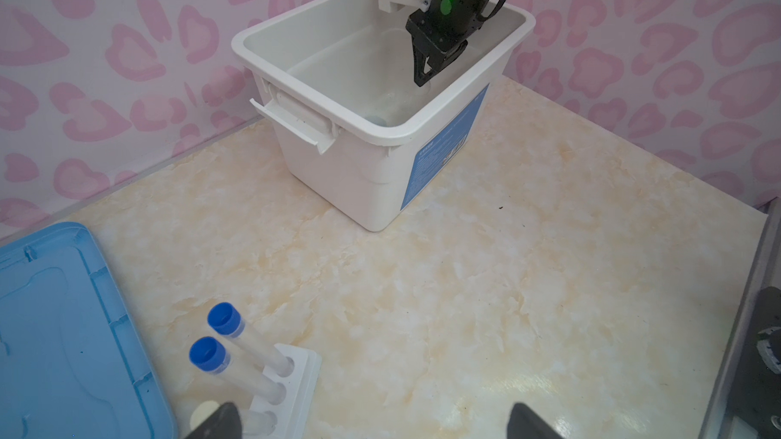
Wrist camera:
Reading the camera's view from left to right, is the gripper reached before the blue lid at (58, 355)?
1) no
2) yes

1

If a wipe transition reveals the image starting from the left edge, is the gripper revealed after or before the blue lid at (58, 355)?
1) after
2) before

1

